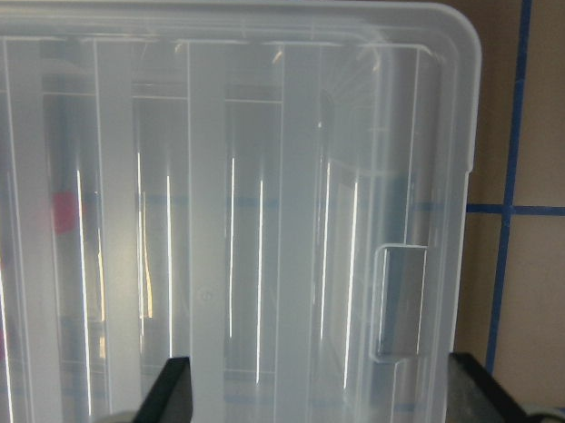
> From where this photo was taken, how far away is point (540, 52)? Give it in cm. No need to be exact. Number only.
43
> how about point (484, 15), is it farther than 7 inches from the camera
Yes
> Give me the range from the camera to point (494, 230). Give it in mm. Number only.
463
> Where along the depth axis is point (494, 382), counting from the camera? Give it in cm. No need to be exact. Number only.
12
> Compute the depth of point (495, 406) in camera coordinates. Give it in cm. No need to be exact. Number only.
11
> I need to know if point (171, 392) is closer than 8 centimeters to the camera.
No
